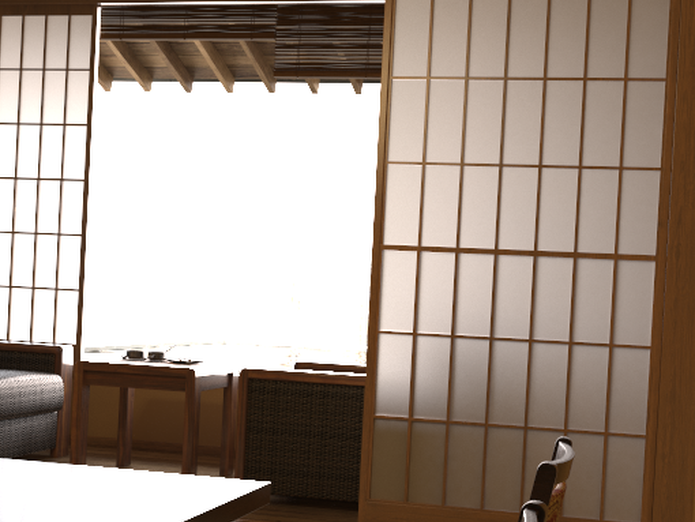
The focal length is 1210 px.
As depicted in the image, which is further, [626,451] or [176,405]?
[626,451]

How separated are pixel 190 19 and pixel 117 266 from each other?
6.86 m

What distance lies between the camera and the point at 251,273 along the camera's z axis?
12.5 m

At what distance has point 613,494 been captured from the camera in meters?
7.17

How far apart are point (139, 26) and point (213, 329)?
6493 mm

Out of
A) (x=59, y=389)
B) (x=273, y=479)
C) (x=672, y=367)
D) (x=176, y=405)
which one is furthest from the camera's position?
(x=176, y=405)

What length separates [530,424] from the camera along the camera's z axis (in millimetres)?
7175

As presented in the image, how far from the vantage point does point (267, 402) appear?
4622 mm

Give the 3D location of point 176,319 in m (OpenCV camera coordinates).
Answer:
(-1.79, 0.62, 12.64)

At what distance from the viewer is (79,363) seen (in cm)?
504

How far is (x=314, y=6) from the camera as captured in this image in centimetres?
611

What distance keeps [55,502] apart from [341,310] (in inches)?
384

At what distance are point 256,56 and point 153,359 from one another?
2.80 m

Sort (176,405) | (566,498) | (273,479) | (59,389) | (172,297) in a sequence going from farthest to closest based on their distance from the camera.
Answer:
(172,297) → (566,498) → (176,405) → (59,389) → (273,479)

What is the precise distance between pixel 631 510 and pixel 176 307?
22.8 ft

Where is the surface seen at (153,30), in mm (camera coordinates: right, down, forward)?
(-1003, -1186, 6312)

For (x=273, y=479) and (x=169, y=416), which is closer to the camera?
(x=273, y=479)

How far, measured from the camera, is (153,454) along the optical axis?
19.5 feet

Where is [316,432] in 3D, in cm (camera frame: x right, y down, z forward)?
(-12, 65, 457)

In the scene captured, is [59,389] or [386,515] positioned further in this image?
[59,389]

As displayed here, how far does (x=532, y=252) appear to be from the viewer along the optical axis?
13.4 ft

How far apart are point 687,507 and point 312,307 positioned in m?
8.53

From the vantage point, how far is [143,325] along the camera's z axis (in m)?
12.7
